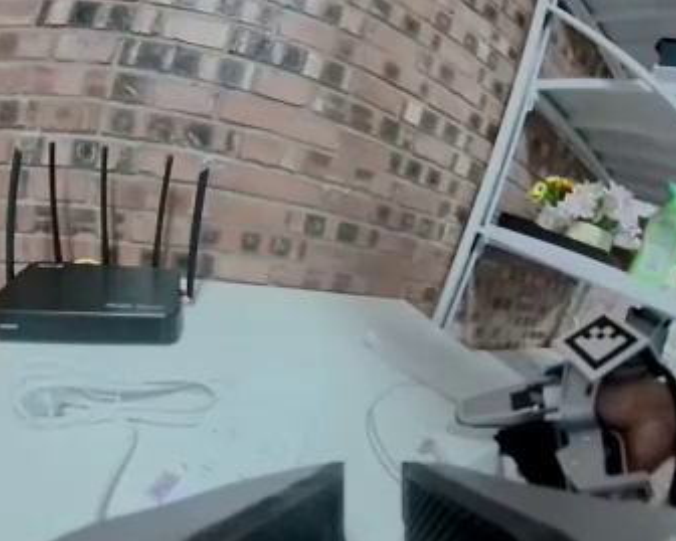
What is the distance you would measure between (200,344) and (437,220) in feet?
2.092

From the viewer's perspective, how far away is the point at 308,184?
0.617 meters

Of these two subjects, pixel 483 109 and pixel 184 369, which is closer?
pixel 184 369

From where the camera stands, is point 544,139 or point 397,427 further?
point 544,139

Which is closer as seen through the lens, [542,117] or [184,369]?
[184,369]

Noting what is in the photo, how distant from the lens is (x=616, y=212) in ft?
1.685

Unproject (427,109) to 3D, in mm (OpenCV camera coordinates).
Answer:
(200, -377, 656)

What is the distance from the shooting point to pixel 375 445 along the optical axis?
0.281m

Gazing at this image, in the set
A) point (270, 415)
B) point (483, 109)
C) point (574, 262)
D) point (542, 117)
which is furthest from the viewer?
point (542, 117)

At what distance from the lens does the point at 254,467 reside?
22.3 cm

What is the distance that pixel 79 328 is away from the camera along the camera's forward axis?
297 mm

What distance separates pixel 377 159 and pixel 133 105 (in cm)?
48.0

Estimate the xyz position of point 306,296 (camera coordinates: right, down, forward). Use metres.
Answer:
(-0.067, 0.056, 0.649)

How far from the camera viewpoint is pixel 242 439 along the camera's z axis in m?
0.250

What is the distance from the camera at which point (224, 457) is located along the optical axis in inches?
8.85

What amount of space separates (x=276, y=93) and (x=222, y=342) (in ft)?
1.485

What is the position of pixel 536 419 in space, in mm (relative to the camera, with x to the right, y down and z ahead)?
(184, 134, 225)

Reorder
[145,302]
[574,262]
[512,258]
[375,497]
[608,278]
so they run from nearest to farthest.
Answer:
1. [375,497]
2. [145,302]
3. [608,278]
4. [574,262]
5. [512,258]

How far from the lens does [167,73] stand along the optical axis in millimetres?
452

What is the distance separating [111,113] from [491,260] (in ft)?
3.317

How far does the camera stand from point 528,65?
645 mm

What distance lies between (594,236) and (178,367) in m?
0.850

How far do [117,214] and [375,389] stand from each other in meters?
0.534
